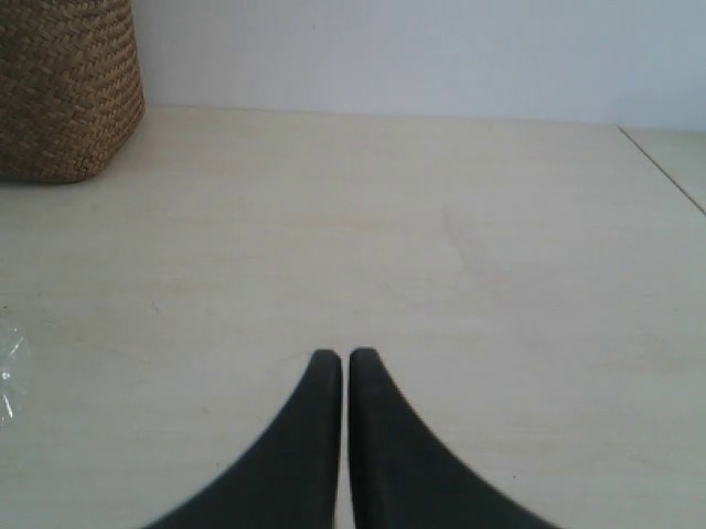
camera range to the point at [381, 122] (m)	0.684
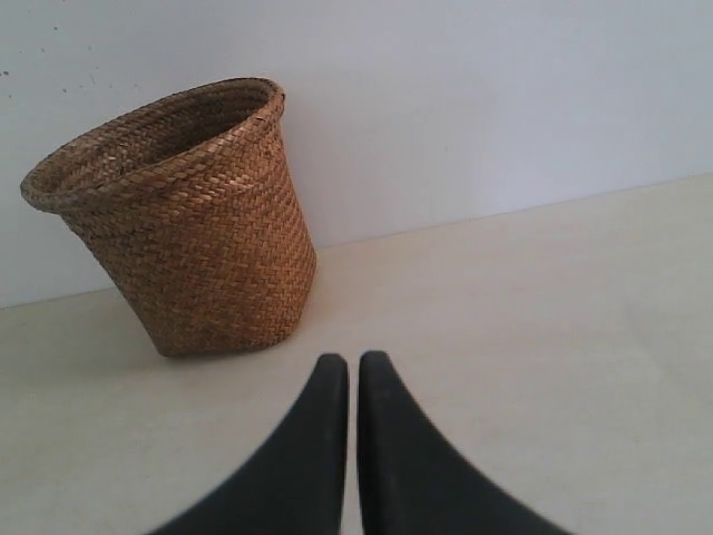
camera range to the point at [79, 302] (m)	0.851
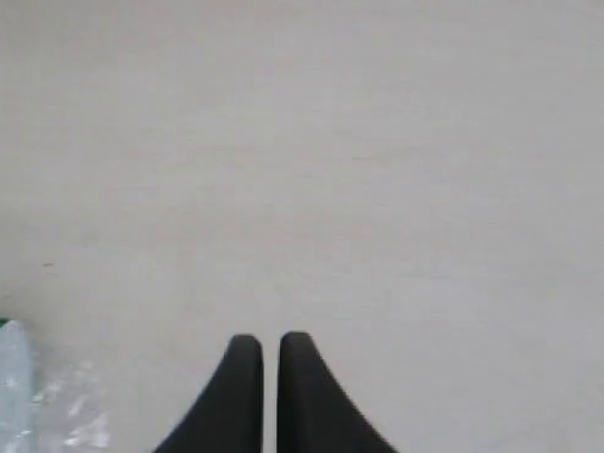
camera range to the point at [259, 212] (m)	0.248
